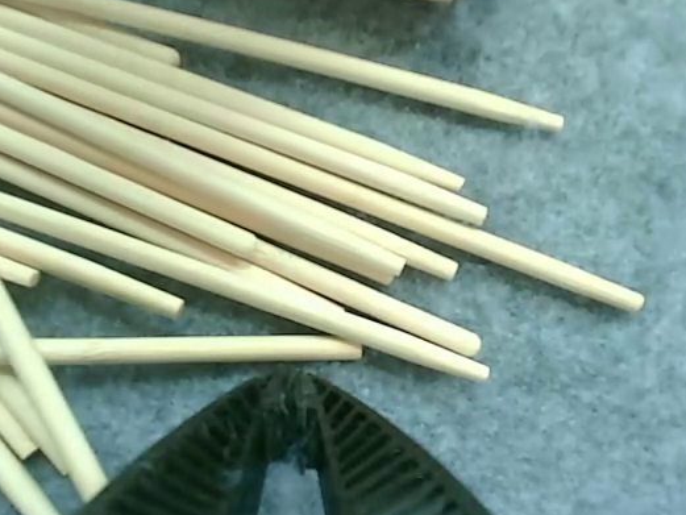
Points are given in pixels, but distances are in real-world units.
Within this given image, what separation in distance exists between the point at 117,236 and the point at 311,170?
45 mm

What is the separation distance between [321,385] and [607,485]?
0.237ft

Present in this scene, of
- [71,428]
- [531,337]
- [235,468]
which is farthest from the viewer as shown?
[531,337]

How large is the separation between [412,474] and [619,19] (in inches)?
5.04

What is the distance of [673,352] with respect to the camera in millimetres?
141

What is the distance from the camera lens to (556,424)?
13.7cm

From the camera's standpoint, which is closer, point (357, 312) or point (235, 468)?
point (235, 468)

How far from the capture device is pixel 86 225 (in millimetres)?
130

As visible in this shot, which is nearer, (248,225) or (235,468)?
(235,468)

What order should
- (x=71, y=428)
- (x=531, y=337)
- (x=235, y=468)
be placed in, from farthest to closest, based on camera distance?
(x=531, y=337)
(x=71, y=428)
(x=235, y=468)

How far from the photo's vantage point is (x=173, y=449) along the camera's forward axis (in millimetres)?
91

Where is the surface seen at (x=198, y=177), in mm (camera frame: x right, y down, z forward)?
(-32, -18, 131)

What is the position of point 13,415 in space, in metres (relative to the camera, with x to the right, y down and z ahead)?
(-0.071, 0.034, 0.126)

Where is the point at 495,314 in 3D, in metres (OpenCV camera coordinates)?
(0.036, 0.013, 0.140)

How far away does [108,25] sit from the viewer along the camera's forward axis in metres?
0.142

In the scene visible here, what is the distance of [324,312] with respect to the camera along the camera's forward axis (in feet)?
0.432

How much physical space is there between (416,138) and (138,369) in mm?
85

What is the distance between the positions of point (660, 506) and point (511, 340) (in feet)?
0.162

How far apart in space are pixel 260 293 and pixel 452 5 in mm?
88

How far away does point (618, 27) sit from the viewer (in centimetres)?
15.4

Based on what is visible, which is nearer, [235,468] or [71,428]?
[235,468]

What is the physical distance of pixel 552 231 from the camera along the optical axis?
14.4 cm

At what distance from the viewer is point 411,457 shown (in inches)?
3.77
